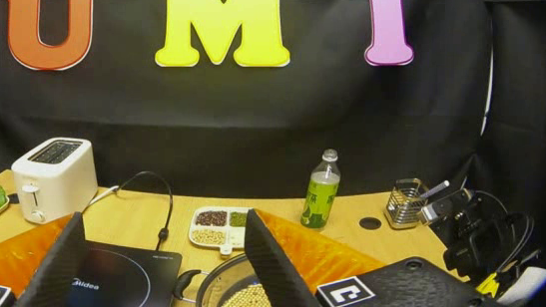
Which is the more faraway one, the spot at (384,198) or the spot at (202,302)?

The spot at (384,198).

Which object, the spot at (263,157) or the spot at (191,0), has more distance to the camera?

The spot at (263,157).

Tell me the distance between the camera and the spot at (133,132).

About 761 mm.

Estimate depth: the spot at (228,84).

About 766 mm.

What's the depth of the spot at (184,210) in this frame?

About 707 mm.

